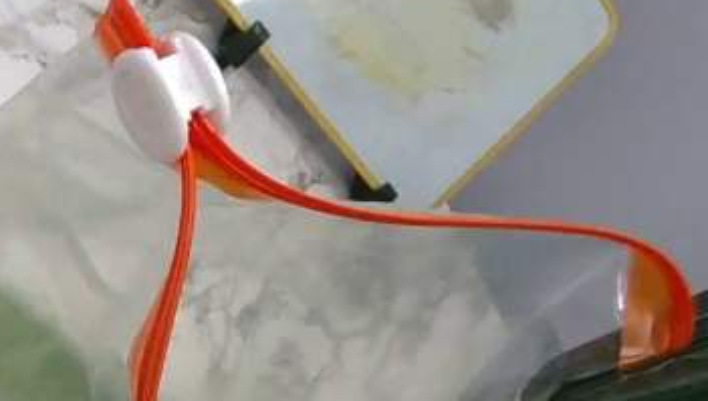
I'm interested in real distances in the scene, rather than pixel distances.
1. dist pixel [105, 176] to pixel [99, 214]? A rough figure will do. Reply in plain English.
Around 2 cm.
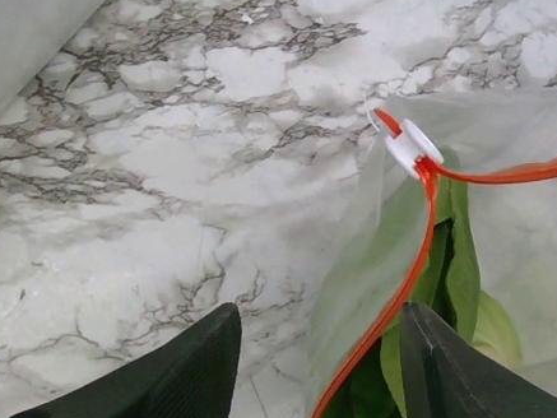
2. dist pixel [189, 61] to pixel [8, 258]? A rough figure will do. Reply in plain English.
Around 17 cm.
